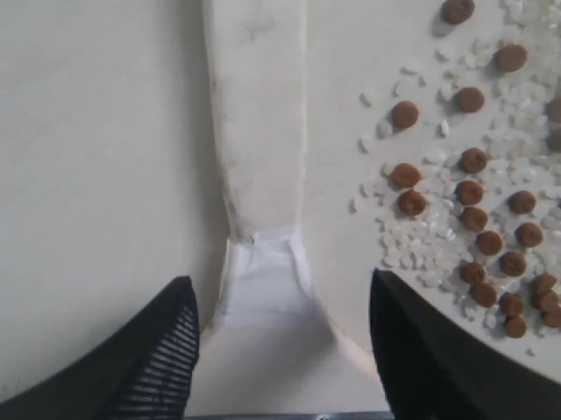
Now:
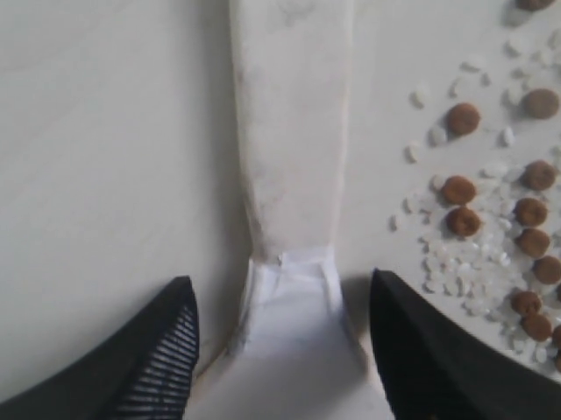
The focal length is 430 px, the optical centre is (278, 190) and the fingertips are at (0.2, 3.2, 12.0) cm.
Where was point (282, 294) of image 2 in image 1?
[256, 269]
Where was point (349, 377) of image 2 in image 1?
[320, 344]
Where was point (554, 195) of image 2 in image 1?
[488, 177]
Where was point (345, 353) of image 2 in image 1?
[315, 321]
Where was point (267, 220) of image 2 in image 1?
[241, 203]
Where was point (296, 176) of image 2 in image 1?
[264, 164]
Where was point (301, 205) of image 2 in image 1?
[270, 189]
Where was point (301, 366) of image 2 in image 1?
[277, 334]
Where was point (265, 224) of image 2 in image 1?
[239, 207]
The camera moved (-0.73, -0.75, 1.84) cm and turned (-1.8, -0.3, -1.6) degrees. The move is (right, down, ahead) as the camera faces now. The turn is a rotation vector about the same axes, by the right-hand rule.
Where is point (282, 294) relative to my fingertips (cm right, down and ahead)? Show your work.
In image 1: (256, 269)
Lens distortion: small
Without the rotation = (256, 269) rotated by (1.8, 0.3, 1.6) degrees = (256, 254)
Disparity in y = 254 - 294 = -40 px
Pixels from centre = 254 - 190 = 64 px
Depth = (focal length × move down - pixels from centre × move ahead) / disparity = (430 × (-0.75) - 64 × 1.84) / (-40) = (-322.5 - 117.76) / (-40) = -440.26 / (-40) = 11.0 cm
Right of the camera = (x - centre x) × depth / focal length = (282 - 278) × 11.0 / 430 = 0.1 cm
Down from the camera = (y - centre y) × depth / focal length = (294 - 190) × 11.0 / 430 = 2.7 cm
Offset = (right, down, depth) - fingertips = (0.1, 2.7, 11.0) - (0.2, 3.2, 12.0) = (-0.1, -0.5, -1.0) cm
If I closed now, would that point be between the fingertips? yes
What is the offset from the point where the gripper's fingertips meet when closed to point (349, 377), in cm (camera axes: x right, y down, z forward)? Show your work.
In image 1: (320, 344)
Lens distortion: small
Without the rotation = (320, 344) rotated by (1.8, 0.3, 1.6) degrees = (318, 330)
Disparity in y = 330 - 377 = -47 px
Pixels from centre = 330 - 190 = 140 px
Depth = (focal length × move down - pixels from centre × move ahead) / disparity = (430 × (-0.75) - 140 × 1.84) / (-47) = (-322.5 - 257.6) / (-47) = -580.1 / (-47) = 12.3 cm
Right of the camera = (x - centre x) × depth / focal length = (349 - 278) × 12.3 / 430 = 2.0 cm
Down from the camera = (y - centre y) × depth / focal length = (377 - 190) × 12.3 / 430 = 5.3 cm
Offset = (right, down, depth) - fingertips = (2.0, 5.3, 12.3) - (0.2, 3.2, 12.0) = (1.8, 2.1, 0.3) cm
If I closed now, would that point be between the fingertips? no
